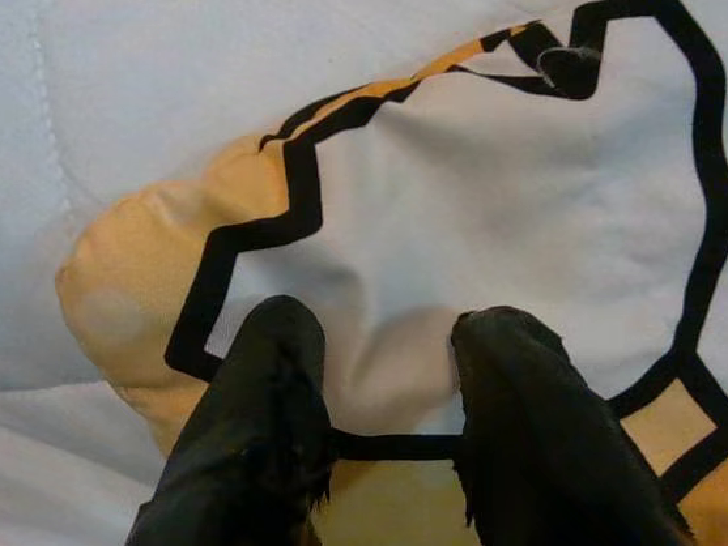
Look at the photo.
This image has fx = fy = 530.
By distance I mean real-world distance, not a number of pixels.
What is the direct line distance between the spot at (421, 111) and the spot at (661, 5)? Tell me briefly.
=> About 5.8 centimetres, straight-line.
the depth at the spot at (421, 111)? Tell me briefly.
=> About 11.2 centimetres from the camera.
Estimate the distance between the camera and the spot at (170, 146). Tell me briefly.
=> Looks like 11.5 centimetres.
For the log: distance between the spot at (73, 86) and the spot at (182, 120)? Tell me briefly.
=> Somewhere around 2.5 centimetres.
